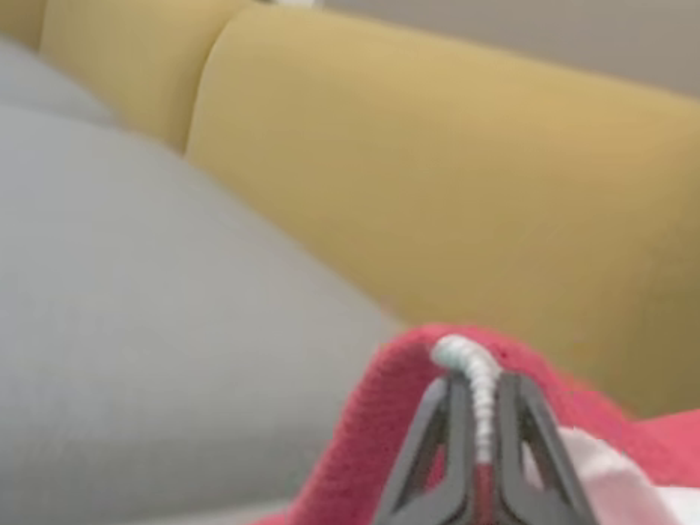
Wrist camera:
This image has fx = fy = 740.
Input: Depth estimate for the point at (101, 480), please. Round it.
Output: 48 centimetres
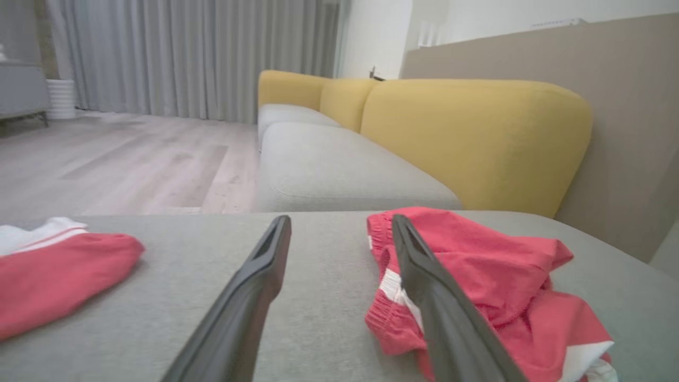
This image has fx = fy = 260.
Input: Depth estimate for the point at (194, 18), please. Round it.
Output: 283 centimetres
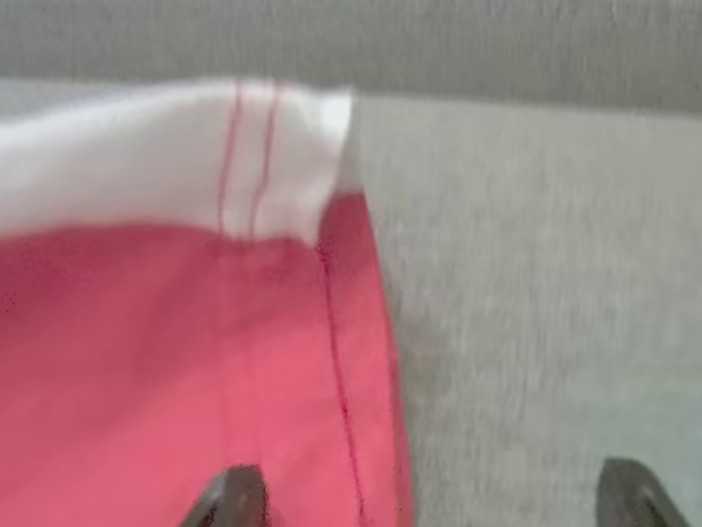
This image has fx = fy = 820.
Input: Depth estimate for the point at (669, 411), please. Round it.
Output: 12 centimetres
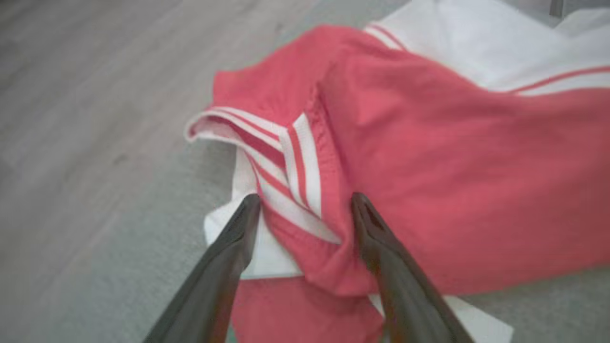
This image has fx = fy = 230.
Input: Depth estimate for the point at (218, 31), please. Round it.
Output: 79 centimetres
